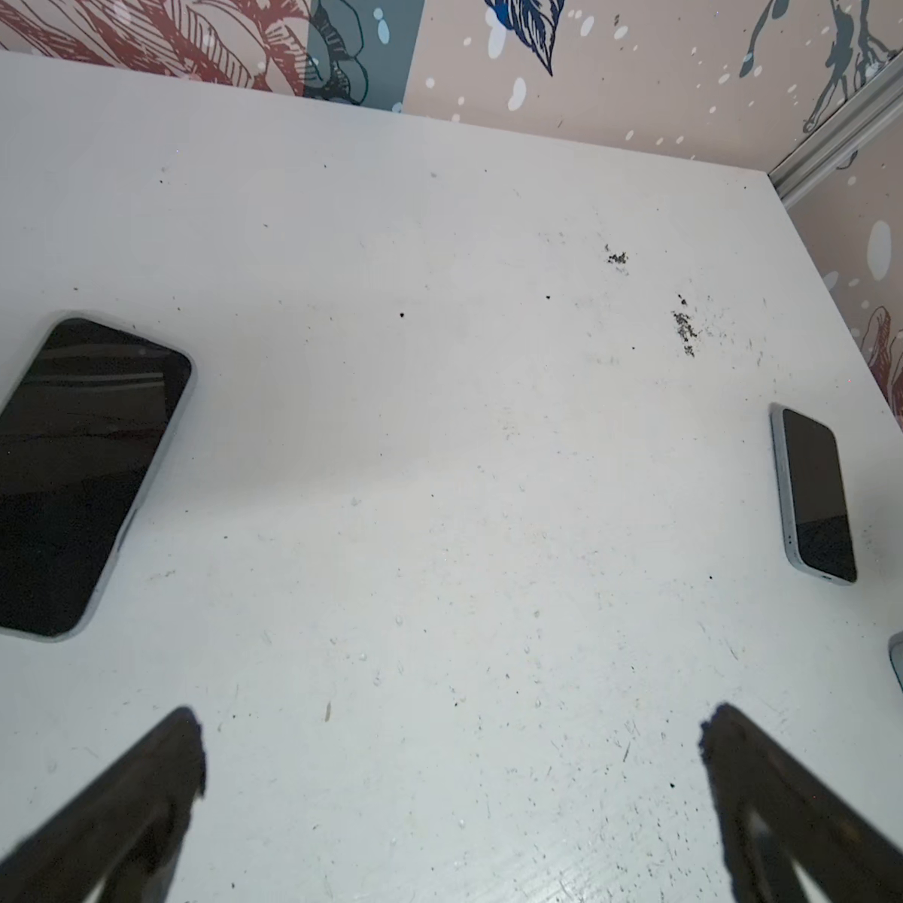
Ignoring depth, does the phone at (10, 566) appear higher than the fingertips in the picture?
Yes.
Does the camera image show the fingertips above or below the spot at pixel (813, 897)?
Above.
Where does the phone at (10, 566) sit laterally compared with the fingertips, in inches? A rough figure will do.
8 in left.
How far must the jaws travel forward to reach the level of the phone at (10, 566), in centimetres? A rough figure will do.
12 cm.
